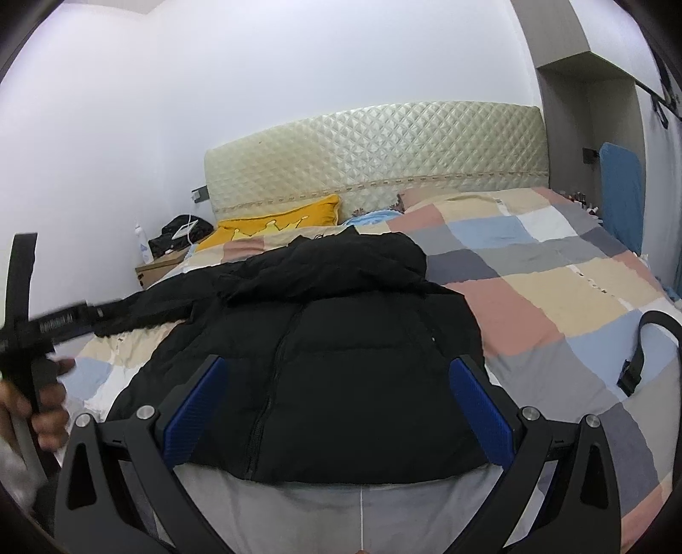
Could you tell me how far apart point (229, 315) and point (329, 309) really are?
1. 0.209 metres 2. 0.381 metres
1
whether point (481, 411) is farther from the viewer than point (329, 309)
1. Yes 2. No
2
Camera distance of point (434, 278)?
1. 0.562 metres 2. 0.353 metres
1
